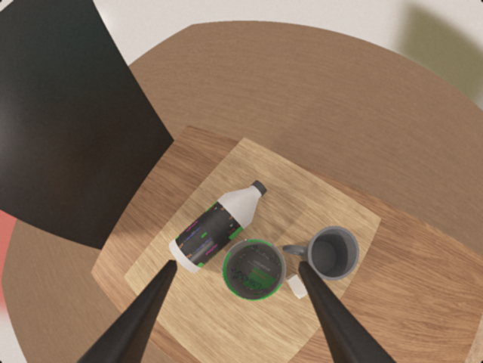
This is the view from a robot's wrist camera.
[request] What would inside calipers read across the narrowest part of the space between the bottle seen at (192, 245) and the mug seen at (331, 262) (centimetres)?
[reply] 7
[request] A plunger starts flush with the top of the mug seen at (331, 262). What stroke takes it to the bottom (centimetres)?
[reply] 8
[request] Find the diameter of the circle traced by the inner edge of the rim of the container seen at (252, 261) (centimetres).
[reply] 8
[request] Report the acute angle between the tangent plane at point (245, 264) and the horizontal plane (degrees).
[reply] 0
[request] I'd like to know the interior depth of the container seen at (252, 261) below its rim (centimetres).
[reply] 9
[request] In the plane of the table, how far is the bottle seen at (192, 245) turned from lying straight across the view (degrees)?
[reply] 43
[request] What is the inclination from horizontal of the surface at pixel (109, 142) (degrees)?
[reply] 90
